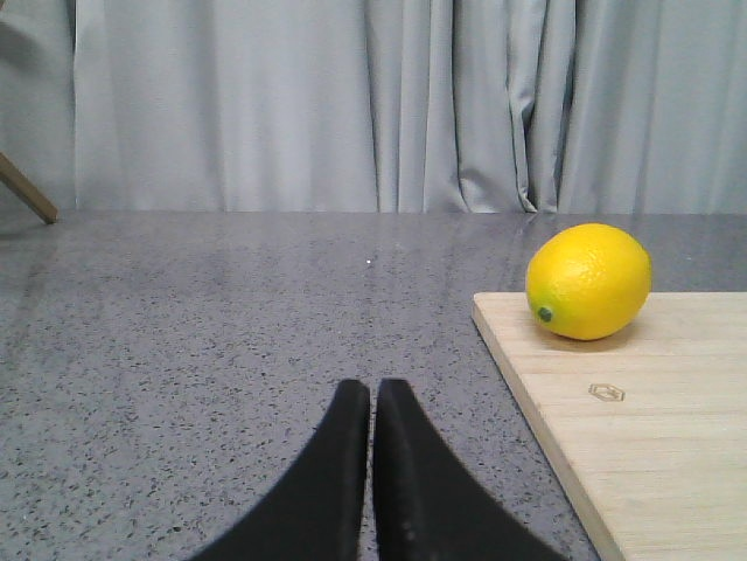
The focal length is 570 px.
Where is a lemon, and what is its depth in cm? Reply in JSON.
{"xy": [590, 282], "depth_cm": 32.6}
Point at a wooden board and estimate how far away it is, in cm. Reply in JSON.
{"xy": [654, 434], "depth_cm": 26.6}
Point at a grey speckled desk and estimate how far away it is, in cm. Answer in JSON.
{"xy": [235, 329], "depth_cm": 40.7}
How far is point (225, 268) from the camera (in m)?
0.530
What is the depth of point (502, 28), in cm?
66.2
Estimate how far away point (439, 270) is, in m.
0.532
